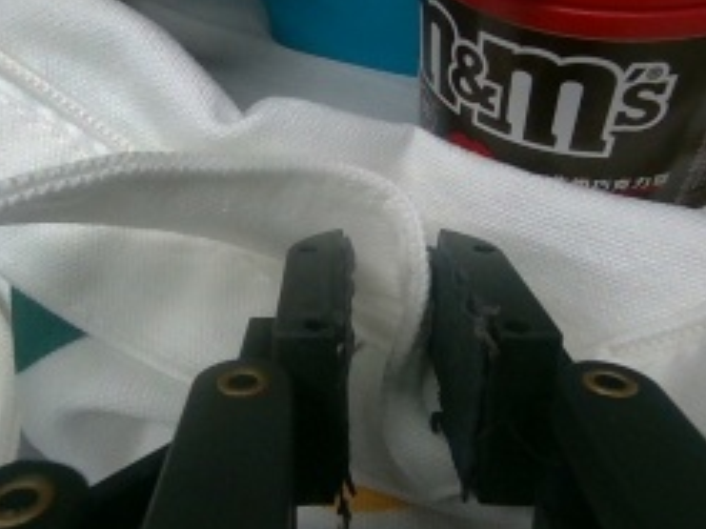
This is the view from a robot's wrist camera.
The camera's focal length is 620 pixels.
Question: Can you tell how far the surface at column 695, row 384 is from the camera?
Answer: Approximately 0.087 metres.

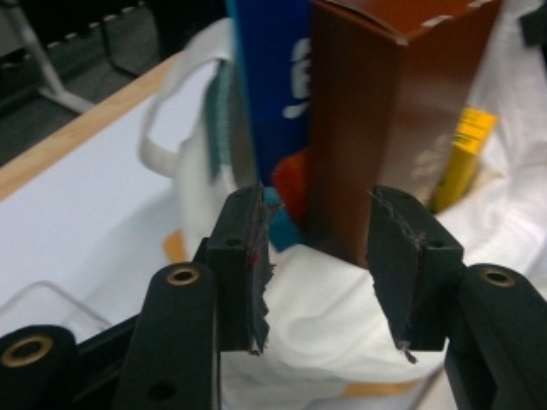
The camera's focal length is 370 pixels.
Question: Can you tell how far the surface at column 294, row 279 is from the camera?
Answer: Approximately 0.198 metres.

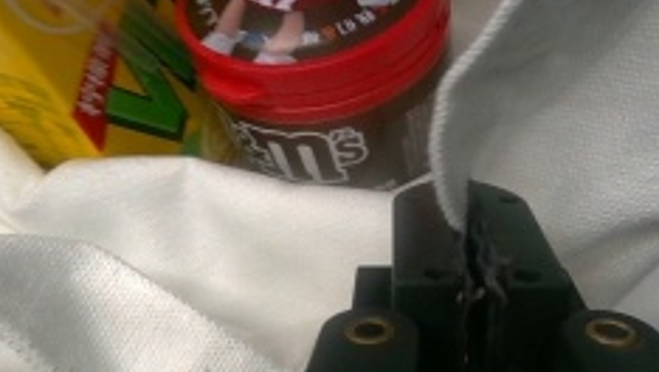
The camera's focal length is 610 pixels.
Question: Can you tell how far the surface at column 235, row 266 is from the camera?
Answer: Approximately 0.146 metres.

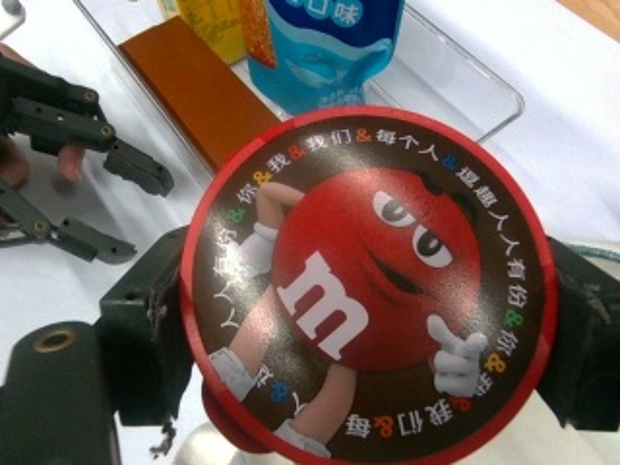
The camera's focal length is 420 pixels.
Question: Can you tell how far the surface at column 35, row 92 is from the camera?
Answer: Approximately 0.225 metres.

